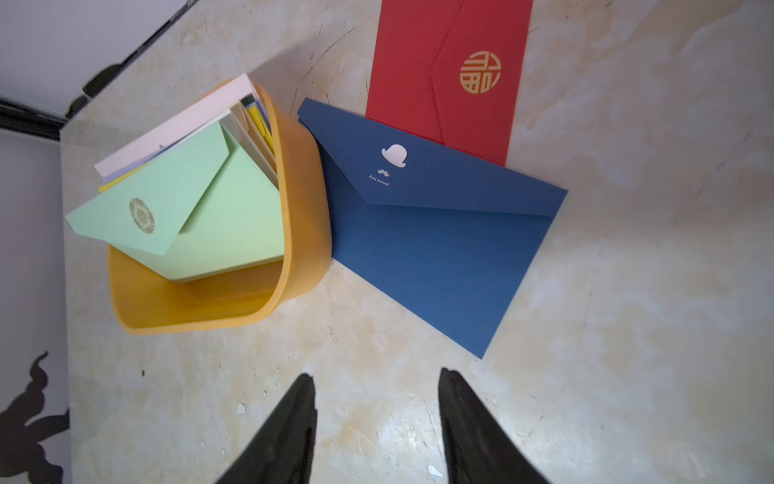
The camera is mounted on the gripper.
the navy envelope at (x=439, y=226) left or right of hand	right
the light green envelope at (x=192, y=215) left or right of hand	left
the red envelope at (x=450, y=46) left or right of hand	right
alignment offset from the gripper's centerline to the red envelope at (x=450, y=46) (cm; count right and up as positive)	(5, 11)
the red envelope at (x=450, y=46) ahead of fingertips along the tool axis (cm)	17
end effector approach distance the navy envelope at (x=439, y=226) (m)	0.11
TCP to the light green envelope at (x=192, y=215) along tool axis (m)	0.13
